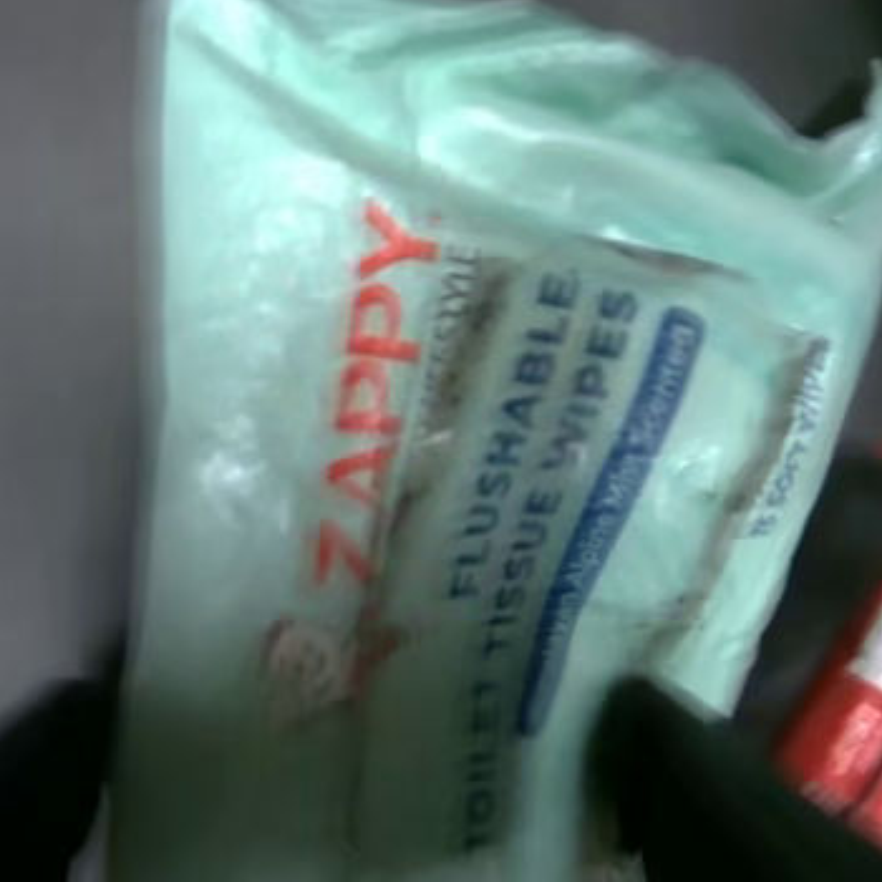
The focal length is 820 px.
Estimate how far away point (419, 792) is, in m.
0.087
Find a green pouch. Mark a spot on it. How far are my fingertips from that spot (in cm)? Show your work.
Where the fingertips would meet: at (355, 720), depth ≈ 9.5 cm
Green pouch: at (525, 263), depth ≈ 8.1 cm
Forward = object depth - fingertip depth = 8.1 - 9.5 = -1.4 cm
Right of the fingertips ≈ 1.7 cm
Down from the fingertips ≈ -5.0 cm
Total distance = sqrt(forward^2 + right^2 + down^2) = sqrt((-1.4)^2 + 1.7^2 + (-5.0)^2) = 5.5 cm
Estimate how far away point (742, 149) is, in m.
0.091
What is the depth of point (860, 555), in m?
0.100
